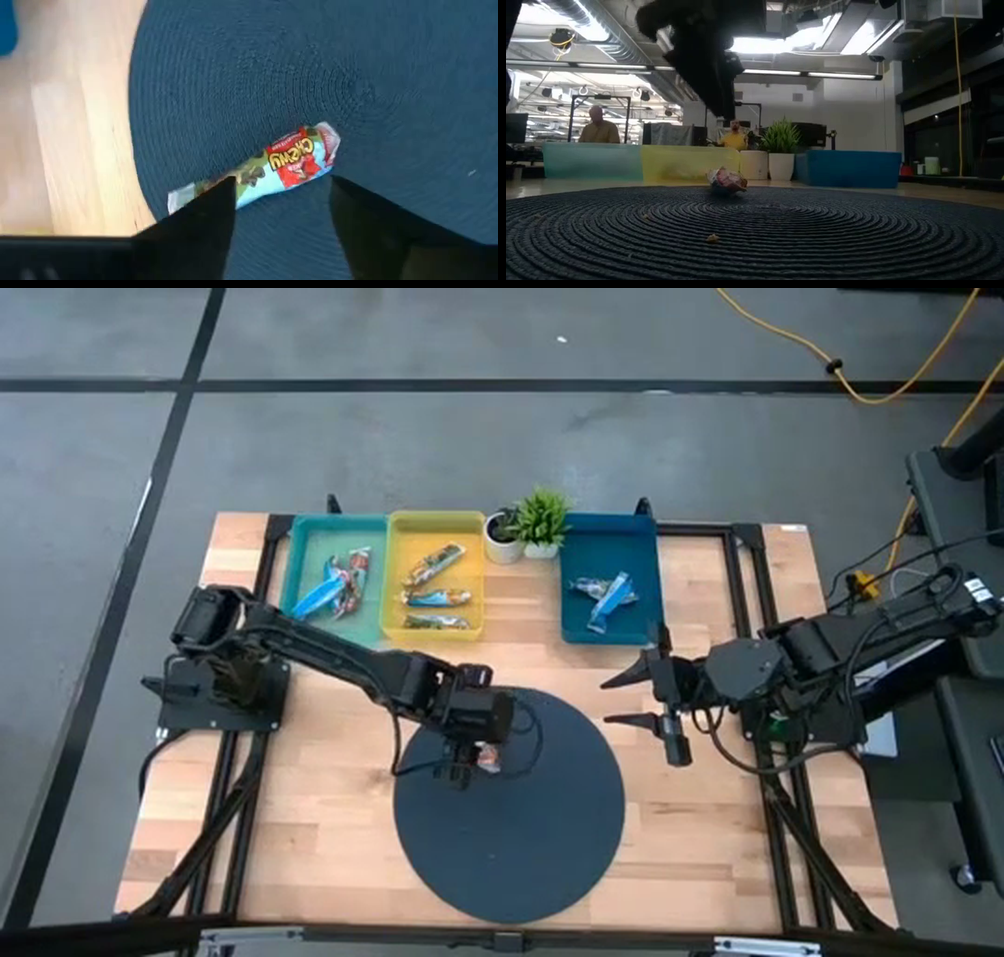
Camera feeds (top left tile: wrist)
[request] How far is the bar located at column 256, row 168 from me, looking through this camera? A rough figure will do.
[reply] Its depth is about 18 cm.
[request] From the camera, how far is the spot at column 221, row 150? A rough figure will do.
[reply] 20 cm.
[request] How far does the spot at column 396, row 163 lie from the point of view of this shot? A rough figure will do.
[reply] I'd say 19 cm.
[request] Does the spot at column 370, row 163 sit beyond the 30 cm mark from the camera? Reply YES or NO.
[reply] NO.
